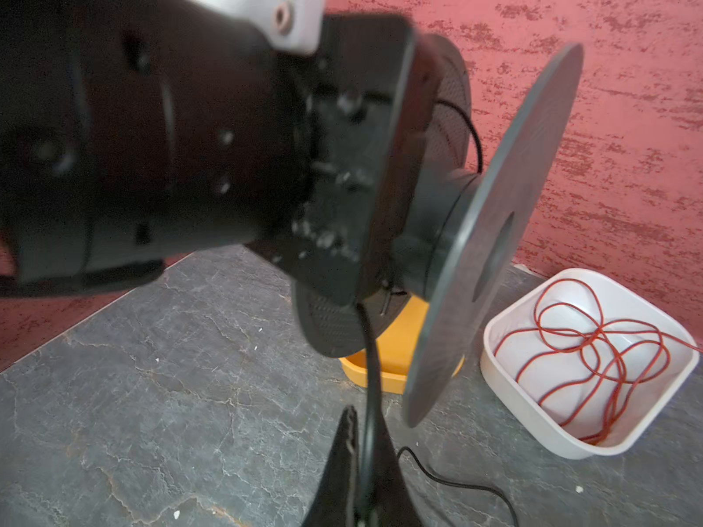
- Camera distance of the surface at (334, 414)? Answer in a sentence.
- Looking through the camera, the surface at (334, 414) is about 37.6 centimeters away.
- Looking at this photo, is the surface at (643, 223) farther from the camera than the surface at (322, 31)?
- Yes
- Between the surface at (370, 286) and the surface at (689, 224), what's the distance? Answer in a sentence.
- The 3D distance between the surface at (370, 286) and the surface at (689, 224) comes to 52.5 centimeters.
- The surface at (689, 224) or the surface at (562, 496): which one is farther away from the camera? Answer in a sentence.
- Of the surface at (689, 224) and the surface at (562, 496), the more distant from the viewpoint is the surface at (689, 224).
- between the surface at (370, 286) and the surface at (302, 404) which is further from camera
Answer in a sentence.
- Between the surface at (302, 404) and the surface at (370, 286), the one that lies farther from the camera is the surface at (302, 404).
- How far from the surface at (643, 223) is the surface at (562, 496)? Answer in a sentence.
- As the crow flies, the surface at (562, 496) to the surface at (643, 223) is 34.9 centimeters.
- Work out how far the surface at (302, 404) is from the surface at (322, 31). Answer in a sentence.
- The direct distance between the surface at (302, 404) and the surface at (322, 31) works out to 38.9 centimeters.
